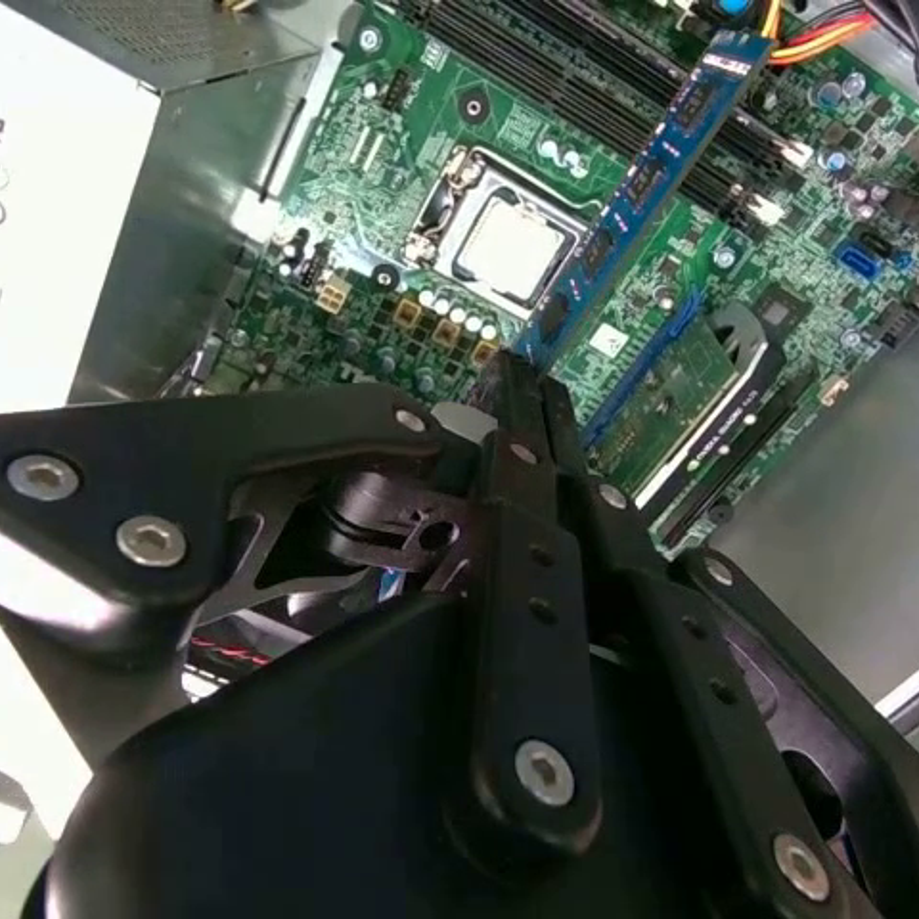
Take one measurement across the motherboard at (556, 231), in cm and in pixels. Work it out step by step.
True size ≈ 25.0 cm
Opposite edges: (302, 145), (896, 347)
Apparent size = √((896 − 302)² + (347 − 145)²) = 627 px
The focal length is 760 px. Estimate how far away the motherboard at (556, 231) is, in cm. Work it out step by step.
Distance = focal length × true size ÷ apparent size = 760 × 25.0 ÷ 627 = 30.3 cm
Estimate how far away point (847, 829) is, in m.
0.09
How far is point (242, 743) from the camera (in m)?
0.06
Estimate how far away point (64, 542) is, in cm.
7.0
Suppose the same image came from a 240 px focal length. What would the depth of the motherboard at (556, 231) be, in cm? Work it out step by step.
Distance = focal length × true size ÷ apparent size = 240 × 25.0 ÷ 627 = 9.6 cm
